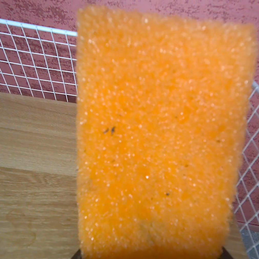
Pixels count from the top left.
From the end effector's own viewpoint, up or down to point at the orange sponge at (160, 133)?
Up

